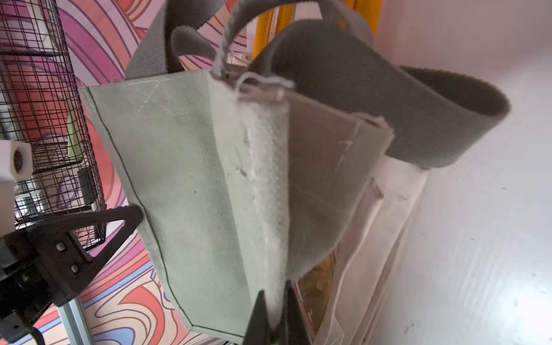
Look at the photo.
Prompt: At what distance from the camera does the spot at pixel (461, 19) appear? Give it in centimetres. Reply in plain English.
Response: The spot at pixel (461, 19) appears at a camera distance of 13.9 cm.

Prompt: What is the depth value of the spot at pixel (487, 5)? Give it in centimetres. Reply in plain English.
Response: From the lens, the spot at pixel (487, 5) is about 12.8 cm away.

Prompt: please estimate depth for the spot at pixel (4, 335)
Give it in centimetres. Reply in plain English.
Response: Along the camera's viewing axis, the spot at pixel (4, 335) is 19.0 cm out.

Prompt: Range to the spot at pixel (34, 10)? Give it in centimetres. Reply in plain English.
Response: The depth of the spot at pixel (34, 10) is 29.8 cm.

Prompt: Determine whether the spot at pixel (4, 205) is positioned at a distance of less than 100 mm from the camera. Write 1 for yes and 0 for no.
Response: 0

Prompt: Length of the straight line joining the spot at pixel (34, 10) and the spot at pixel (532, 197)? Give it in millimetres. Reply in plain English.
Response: From the spot at pixel (34, 10) to the spot at pixel (532, 197) it is 519 mm.

